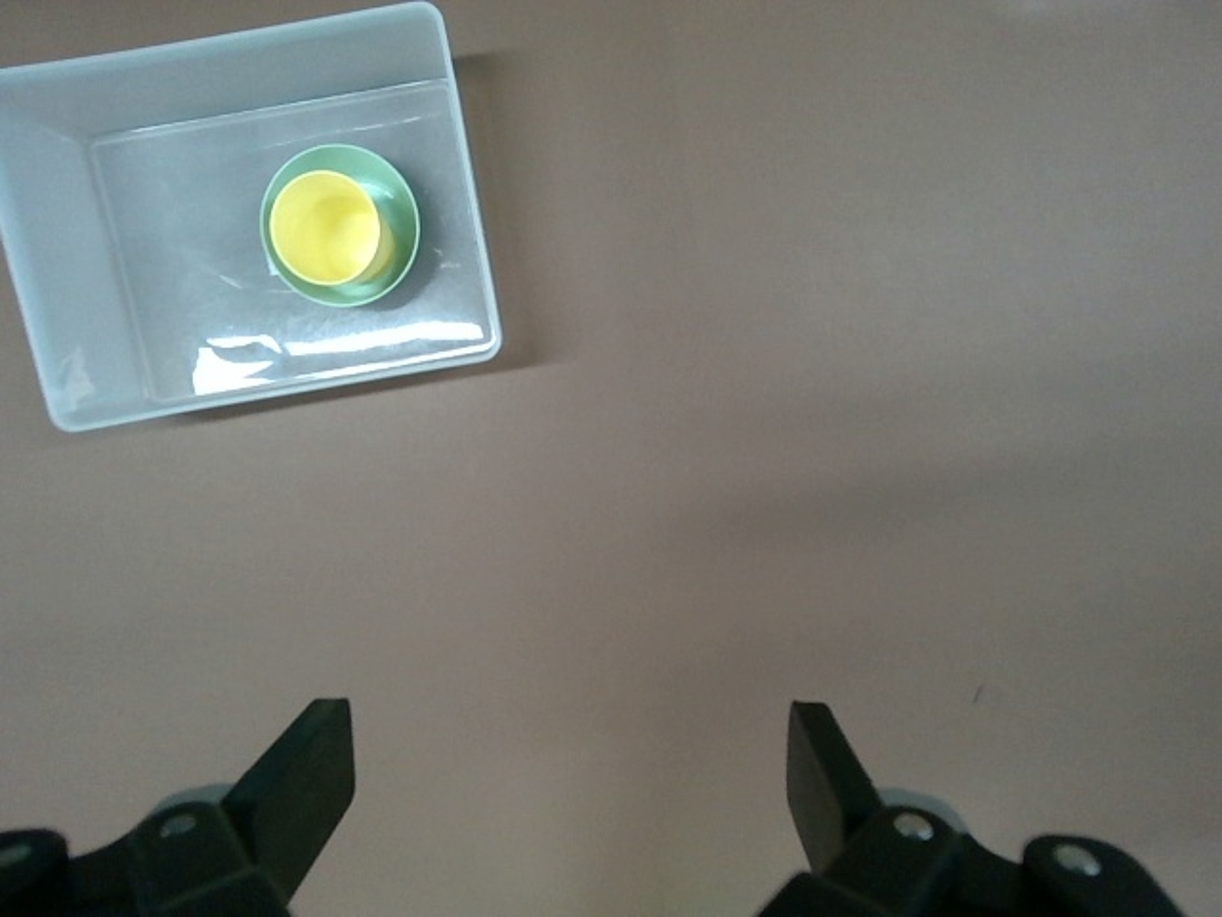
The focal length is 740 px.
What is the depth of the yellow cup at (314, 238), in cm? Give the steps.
True size ≈ 7.8 cm
Endpoints: (281, 258), (375, 204)
Size in pixels = √((375 − 281)² + (258 − 204)²) = 108 px
Depth = focal length × true size ÷ size in pixels = 740 × 7.8 ÷ 108 = 53.4 cm
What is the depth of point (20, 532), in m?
0.618
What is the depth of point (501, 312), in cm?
61.2
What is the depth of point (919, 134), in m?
0.604
